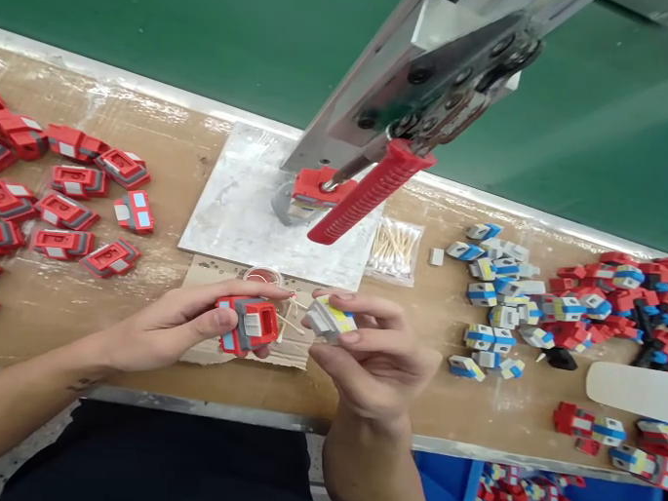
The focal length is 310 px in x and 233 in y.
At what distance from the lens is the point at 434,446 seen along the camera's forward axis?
1.243 ft

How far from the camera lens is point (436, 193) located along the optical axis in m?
0.455

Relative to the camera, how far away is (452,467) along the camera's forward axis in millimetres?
561

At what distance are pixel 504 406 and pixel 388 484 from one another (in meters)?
0.224

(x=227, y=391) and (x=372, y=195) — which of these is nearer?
(x=372, y=195)

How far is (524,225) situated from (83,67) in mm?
592

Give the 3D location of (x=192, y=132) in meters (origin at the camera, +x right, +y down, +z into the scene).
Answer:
(-0.152, -0.171, 0.317)

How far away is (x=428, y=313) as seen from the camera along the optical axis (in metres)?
0.413

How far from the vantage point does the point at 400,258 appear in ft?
1.267

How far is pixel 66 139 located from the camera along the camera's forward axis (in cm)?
22.6

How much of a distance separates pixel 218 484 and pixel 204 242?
0.374m

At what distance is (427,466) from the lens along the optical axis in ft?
1.929

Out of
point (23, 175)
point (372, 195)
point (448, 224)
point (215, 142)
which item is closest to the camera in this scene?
point (372, 195)

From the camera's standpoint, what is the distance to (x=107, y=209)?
10.28 inches

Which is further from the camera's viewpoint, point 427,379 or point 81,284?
point 81,284

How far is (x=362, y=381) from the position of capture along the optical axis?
0.631 feet

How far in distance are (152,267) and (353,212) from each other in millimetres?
208

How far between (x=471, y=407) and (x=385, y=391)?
281 mm

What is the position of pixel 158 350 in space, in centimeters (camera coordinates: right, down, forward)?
(-10.5, 8.1, 16.1)

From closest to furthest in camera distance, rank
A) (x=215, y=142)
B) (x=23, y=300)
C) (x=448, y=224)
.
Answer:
(x=23, y=300)
(x=215, y=142)
(x=448, y=224)

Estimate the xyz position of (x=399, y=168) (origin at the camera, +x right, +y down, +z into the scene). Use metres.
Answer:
(0.028, -0.052, 0.166)

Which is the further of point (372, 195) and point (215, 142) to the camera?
point (215, 142)

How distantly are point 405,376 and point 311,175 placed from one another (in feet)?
0.663
